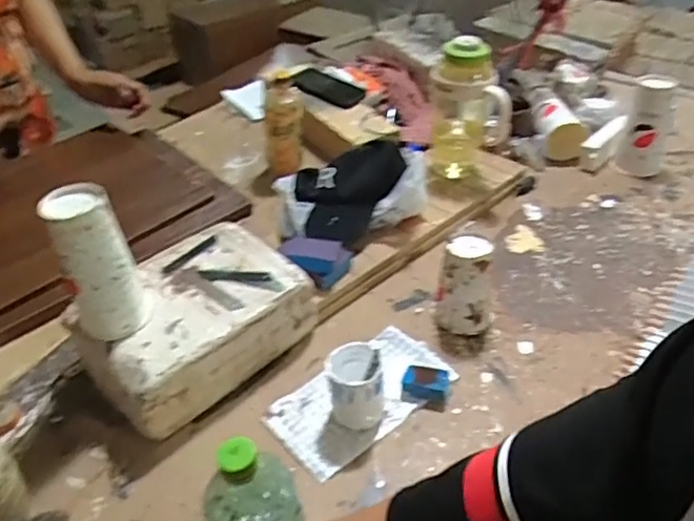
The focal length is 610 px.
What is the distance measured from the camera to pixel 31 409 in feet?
2.507

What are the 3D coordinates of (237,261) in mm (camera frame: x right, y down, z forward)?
(-150, 1, 829)

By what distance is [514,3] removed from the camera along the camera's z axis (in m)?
1.681

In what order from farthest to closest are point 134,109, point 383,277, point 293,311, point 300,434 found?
1. point 134,109
2. point 383,277
3. point 293,311
4. point 300,434

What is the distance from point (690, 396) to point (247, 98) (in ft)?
4.374

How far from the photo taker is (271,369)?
0.808 m

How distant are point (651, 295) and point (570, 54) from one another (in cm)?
92.7

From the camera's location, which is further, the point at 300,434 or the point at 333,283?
the point at 333,283

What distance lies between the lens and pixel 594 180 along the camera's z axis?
1.199 meters

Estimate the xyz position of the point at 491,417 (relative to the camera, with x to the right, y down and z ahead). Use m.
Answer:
(0.172, 0.187, 0.725)

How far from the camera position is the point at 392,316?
898 millimetres

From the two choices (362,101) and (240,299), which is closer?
(240,299)

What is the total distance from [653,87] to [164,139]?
3.187ft

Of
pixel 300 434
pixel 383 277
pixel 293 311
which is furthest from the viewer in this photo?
pixel 383 277

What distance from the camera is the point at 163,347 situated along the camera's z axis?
2.313 feet

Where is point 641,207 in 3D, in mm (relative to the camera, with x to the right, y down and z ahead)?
(541, -97, 1115)

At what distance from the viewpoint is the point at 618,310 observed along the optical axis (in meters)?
0.880

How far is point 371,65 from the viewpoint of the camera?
155.9 centimetres

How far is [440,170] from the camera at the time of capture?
1160 millimetres

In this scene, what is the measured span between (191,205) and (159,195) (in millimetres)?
66

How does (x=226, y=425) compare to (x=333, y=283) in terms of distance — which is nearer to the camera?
(x=226, y=425)

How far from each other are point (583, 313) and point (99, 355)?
0.658 metres

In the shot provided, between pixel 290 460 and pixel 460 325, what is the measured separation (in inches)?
11.95
